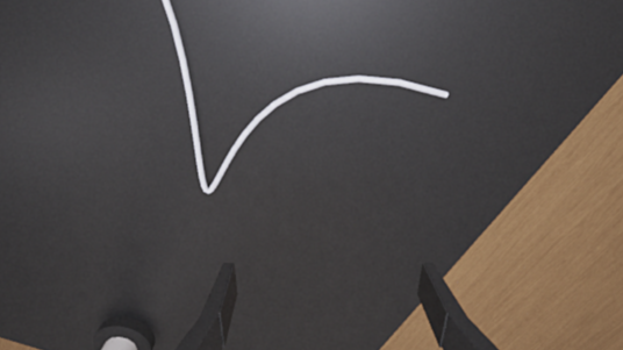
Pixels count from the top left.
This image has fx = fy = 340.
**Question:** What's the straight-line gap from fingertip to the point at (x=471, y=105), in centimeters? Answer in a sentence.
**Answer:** The point at (x=471, y=105) sits 32.9 cm from the gripper's fingertips.

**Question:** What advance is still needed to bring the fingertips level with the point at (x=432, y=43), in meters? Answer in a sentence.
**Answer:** Only counting the approach direction, the point at (x=432, y=43) is forward of the fingertip plane by 0.272 m.

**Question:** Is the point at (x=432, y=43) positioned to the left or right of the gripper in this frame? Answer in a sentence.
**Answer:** The point at (x=432, y=43) is positioned to the gripper's right.

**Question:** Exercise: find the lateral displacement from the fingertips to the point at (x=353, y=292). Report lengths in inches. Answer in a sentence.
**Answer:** The sideways correction needed to align the end effector with the point at (x=353, y=292) is 2.6 in to the right.

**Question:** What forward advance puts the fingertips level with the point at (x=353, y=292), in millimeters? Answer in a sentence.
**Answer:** Moving straight along its axis, the tool tip reaches the level of the point at (x=353, y=292) after 283 mm.

